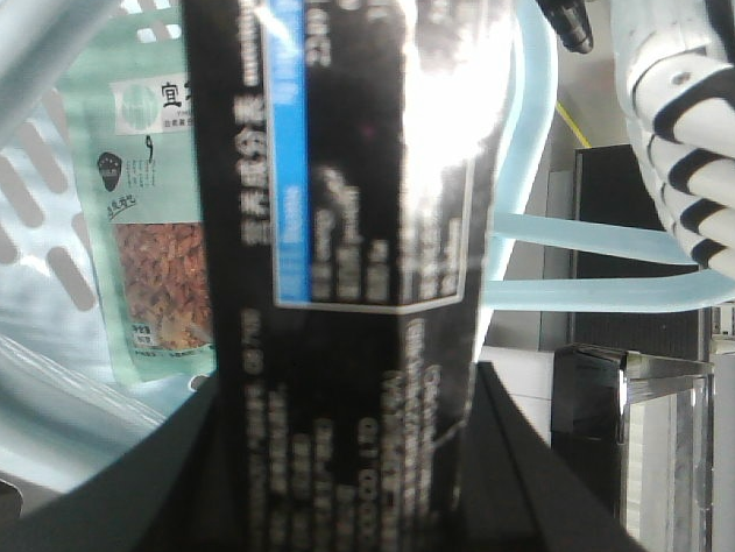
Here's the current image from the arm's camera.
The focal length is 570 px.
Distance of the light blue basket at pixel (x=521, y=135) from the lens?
333 millimeters
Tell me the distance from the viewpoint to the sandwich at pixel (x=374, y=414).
I can't tell, because I don't see any sandwich.
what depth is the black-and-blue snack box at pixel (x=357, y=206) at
67 millimeters
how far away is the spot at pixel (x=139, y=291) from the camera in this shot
303 millimeters
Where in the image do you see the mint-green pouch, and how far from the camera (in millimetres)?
(x=153, y=231), 294 millimeters
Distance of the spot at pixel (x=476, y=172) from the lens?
62 millimeters
